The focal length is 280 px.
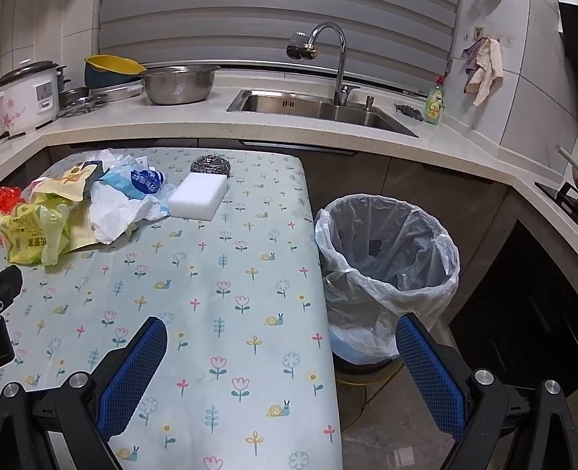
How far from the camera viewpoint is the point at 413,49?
3.324ft

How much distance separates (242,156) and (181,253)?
1.135ft

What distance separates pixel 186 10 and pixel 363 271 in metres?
1.225

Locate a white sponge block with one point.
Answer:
(199,196)

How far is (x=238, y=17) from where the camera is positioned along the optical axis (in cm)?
91.5

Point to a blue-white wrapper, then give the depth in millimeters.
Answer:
(137, 180), 391 millimeters

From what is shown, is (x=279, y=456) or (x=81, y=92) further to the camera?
(x=81, y=92)

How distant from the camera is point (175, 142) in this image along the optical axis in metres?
0.646

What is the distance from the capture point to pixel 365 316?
373 millimetres

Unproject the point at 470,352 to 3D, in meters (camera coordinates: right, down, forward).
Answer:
(0.751, 0.477, 0.921)

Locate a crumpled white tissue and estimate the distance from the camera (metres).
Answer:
(115,212), 0.343 metres

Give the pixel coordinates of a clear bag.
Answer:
(386,263)

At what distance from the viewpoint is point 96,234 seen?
1.053ft

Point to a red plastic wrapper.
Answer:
(5, 199)

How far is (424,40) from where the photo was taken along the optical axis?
979 millimetres

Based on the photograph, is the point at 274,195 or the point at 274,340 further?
the point at 274,195

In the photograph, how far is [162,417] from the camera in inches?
7.29

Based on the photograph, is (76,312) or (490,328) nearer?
(76,312)

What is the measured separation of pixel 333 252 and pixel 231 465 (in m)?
0.289

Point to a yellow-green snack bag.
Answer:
[33, 240]

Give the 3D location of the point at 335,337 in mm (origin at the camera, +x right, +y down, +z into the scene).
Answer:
(71, 154, 404)

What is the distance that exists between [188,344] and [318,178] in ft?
1.912

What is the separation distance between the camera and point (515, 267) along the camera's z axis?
0.746 meters
